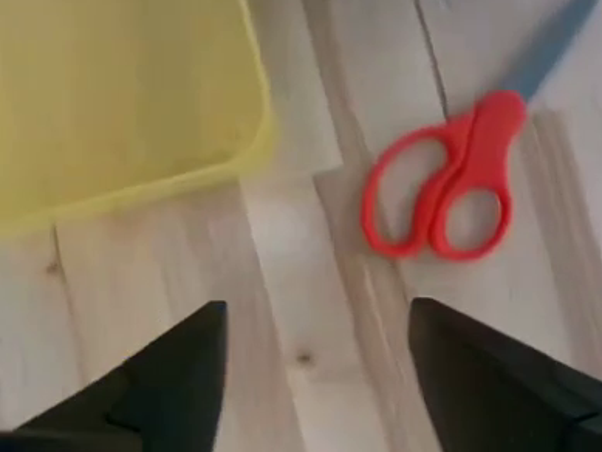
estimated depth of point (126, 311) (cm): 22
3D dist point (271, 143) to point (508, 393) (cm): 16
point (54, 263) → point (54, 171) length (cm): 4
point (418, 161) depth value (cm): 21
